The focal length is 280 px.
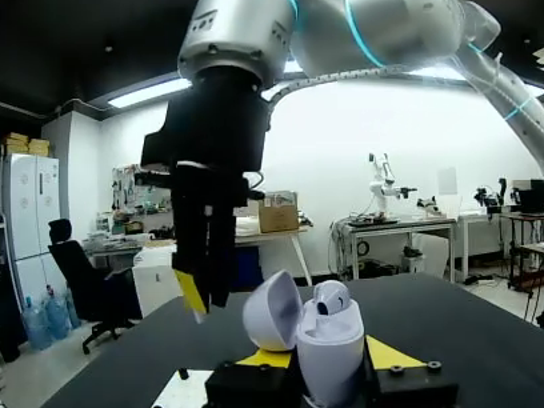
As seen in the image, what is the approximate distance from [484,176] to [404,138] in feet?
3.895

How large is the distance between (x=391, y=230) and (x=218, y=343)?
2.011 meters

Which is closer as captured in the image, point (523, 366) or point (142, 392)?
point (523, 366)

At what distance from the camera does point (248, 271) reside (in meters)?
2.798

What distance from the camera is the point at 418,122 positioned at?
2.953 meters

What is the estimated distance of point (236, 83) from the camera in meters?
0.202

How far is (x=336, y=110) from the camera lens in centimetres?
310.0

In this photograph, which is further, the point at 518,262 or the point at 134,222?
the point at 134,222

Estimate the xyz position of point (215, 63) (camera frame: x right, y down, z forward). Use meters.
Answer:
(-0.049, -0.109, 0.198)

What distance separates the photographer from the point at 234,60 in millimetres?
196

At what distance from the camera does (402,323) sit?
382 mm

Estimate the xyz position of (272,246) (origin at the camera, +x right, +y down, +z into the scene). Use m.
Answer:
(0.003, 0.459, 3.084)

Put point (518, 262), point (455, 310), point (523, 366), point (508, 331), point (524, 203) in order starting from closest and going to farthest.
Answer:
point (523, 366) < point (508, 331) < point (455, 310) < point (524, 203) < point (518, 262)

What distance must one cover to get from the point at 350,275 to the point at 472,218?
1403mm

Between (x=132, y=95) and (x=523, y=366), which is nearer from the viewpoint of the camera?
(x=523, y=366)

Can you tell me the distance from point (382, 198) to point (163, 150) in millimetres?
2649

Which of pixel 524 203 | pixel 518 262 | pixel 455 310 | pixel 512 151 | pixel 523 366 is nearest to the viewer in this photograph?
pixel 523 366

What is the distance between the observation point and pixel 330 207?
3037 mm

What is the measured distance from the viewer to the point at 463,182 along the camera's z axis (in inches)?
111.06

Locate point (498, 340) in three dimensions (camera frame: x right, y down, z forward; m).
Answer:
(0.292, 0.180, 0.250)

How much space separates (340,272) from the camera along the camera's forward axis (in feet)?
9.411

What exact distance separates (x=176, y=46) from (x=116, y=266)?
2754 millimetres

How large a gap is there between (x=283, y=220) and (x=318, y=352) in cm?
238.0
